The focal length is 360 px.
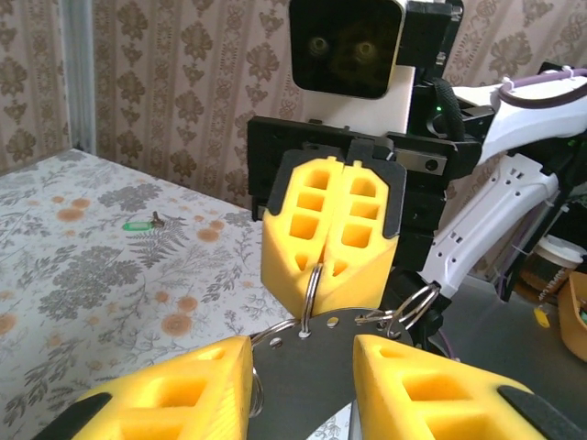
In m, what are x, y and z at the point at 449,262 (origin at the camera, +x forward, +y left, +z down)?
(0.455, -0.196, 0.054)

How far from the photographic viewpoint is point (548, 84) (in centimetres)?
35.7

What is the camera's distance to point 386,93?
0.15 meters

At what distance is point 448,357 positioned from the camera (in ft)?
1.86

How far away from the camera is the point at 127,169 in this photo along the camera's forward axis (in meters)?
0.80

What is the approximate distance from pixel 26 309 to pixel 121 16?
1.943 ft

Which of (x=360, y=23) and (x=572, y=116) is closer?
(x=360, y=23)

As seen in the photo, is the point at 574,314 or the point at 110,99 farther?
the point at 110,99

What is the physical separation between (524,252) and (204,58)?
0.76 m

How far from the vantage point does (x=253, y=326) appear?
1.712ft

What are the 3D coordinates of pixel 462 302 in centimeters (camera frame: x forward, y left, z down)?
(70.9, -33.1, 16.3)

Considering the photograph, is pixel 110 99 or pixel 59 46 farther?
pixel 110 99

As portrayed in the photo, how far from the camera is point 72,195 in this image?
26.31 inches

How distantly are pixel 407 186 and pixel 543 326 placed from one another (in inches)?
28.32

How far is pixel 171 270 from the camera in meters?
0.57

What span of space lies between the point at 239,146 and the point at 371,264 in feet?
2.33

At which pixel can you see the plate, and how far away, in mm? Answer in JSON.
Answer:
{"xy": [304, 385], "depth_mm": 115}

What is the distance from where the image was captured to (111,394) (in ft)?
0.21
